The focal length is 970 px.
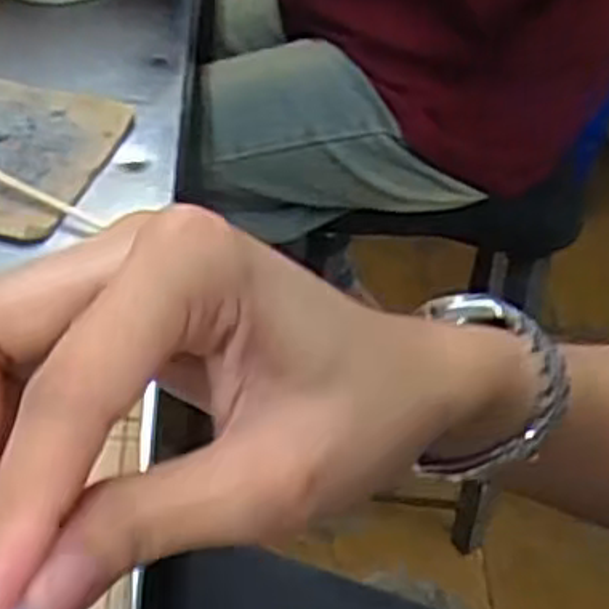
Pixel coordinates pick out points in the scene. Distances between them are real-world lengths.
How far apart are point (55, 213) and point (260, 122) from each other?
1.099 feet

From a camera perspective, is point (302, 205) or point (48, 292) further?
point (302, 205)

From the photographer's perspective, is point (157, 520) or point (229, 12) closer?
point (157, 520)

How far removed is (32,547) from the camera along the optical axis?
173mm

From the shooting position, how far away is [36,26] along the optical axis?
0.707 meters

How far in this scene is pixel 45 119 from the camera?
603mm

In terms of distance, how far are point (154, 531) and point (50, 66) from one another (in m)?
0.528

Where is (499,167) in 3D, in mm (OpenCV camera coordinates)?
(174, -121, 878)

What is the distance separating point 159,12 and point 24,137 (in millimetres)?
193

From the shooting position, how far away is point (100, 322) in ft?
0.615

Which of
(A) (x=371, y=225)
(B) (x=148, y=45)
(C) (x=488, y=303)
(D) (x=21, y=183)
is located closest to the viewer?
(C) (x=488, y=303)

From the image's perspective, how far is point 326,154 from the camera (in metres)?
0.828

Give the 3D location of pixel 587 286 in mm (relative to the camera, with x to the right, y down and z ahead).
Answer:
(518, -32, 1793)

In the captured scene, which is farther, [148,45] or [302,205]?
[302,205]

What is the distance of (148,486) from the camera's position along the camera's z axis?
0.195m

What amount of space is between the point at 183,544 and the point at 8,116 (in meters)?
0.463

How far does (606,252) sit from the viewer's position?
1.850 meters

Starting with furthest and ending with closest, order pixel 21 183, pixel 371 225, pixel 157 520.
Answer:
pixel 371 225 → pixel 21 183 → pixel 157 520

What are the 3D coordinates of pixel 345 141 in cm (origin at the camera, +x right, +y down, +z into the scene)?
(3.4, -13.6, 82.5)

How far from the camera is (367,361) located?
22.3cm

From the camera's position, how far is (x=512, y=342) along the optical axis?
0.944 feet

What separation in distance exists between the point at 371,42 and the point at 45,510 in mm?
683

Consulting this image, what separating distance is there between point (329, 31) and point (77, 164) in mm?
327
